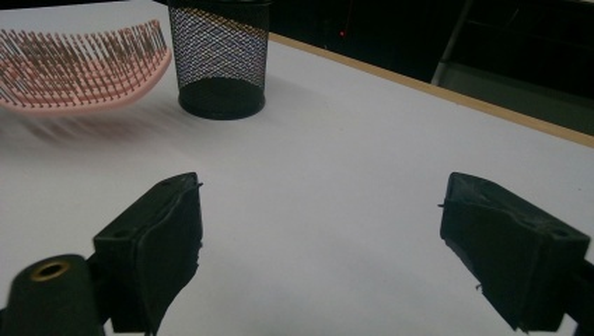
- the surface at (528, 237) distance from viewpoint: 63 mm
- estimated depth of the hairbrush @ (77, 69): 205 mm
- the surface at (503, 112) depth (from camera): 401 mm
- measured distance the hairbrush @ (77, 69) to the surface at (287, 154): 157 mm
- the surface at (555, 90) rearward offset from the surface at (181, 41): 1084 mm
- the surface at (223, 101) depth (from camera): 265 mm
